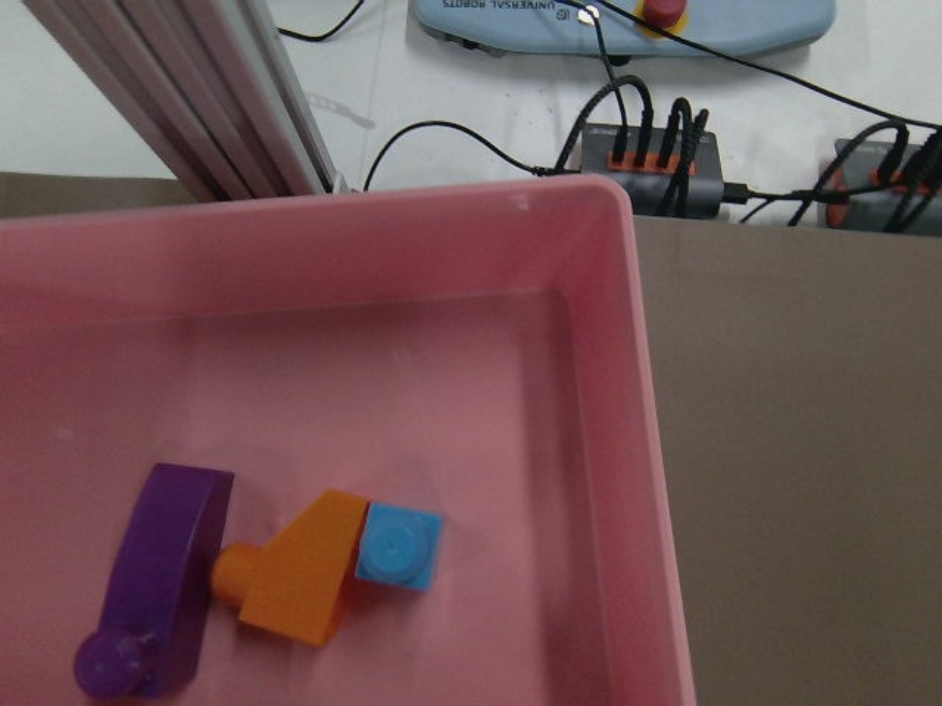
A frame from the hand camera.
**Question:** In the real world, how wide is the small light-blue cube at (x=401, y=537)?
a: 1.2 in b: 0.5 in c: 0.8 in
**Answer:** a

